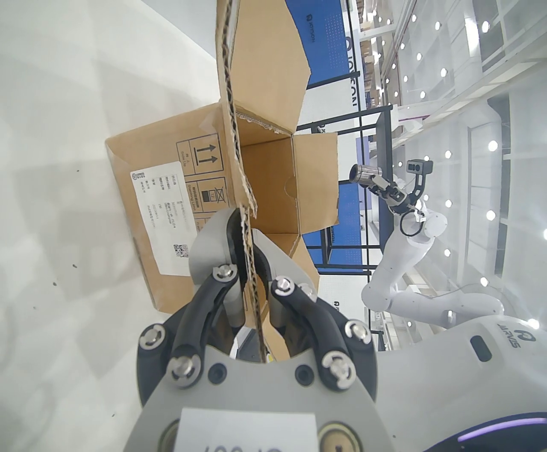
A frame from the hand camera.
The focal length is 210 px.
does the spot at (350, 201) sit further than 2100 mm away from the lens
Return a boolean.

true

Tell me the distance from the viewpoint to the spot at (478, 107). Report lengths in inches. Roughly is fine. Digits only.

137

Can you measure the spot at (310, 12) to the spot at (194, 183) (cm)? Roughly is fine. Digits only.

395

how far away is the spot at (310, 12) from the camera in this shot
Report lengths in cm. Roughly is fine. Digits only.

266

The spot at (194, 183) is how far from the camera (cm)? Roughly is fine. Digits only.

20

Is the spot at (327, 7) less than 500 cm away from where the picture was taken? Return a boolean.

true

